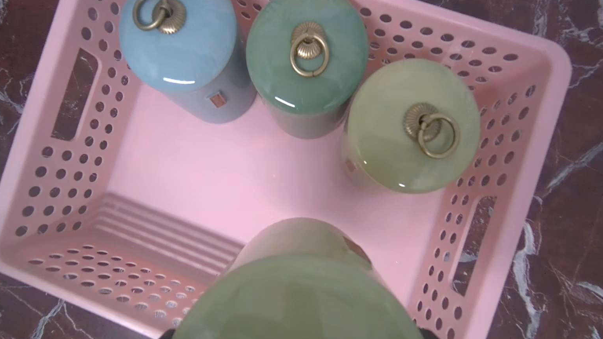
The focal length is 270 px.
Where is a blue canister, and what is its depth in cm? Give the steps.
Location: (177, 37)
Edge pixels: (127, 63), (237, 34)
Size in pixels = sqrt((237 - 127)^2 + (63 - 34)^2) = 114 px
Real size: about 7.6 cm
Distance from the camera = focal length * real size / size in pixels = 270 * 7.6 / 114 = 18.0 cm
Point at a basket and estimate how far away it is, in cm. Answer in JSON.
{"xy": [60, 188], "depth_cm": 21.9}
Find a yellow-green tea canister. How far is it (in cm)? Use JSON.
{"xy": [292, 327], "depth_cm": 6.8}
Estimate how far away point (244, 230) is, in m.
0.258
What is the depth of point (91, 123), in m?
0.233
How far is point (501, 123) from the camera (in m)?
0.199
